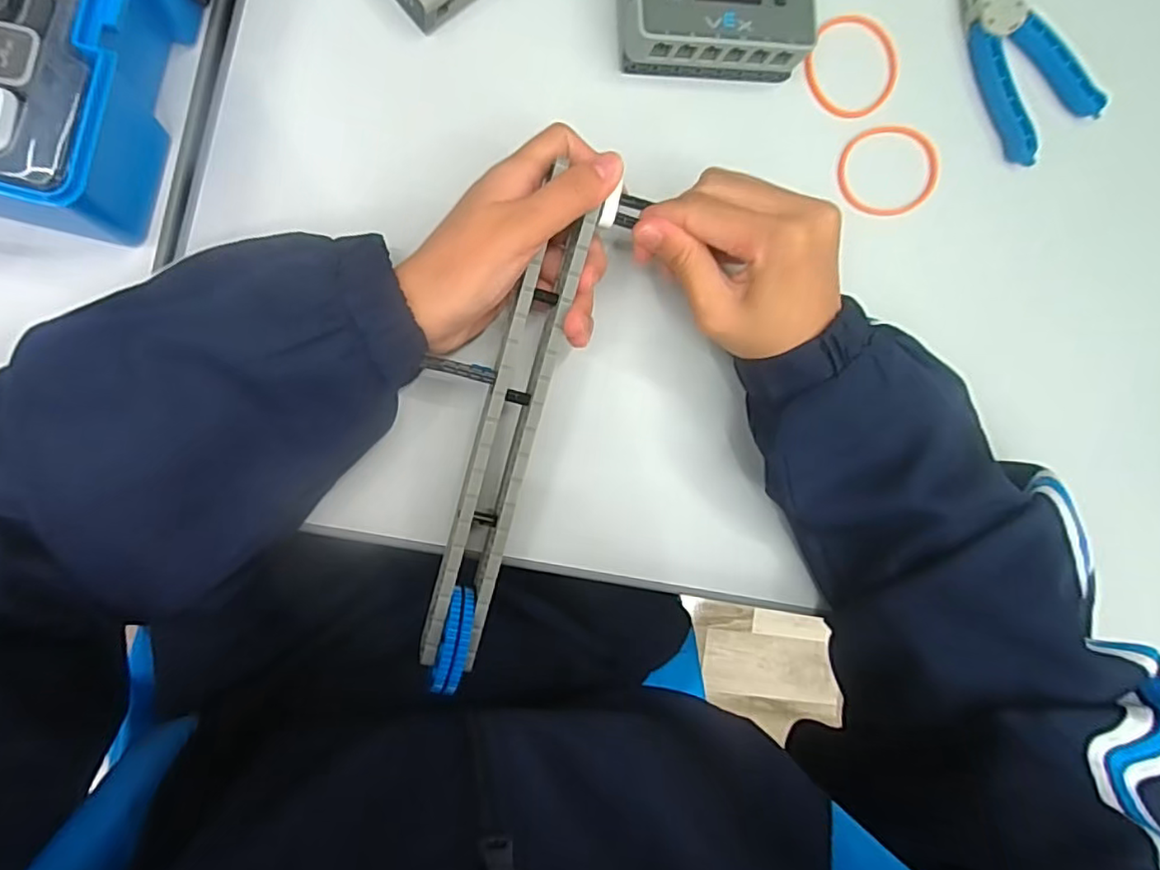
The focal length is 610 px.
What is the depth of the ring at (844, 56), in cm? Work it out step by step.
Edges: (851, 14), (851, 120)
True span: about 6.3 cm
Span in pixels = 120 - 14 = 106 px
Depth = focal length * true span / span in pixels = 610 * 6.3 / 106 = 36.3 cm
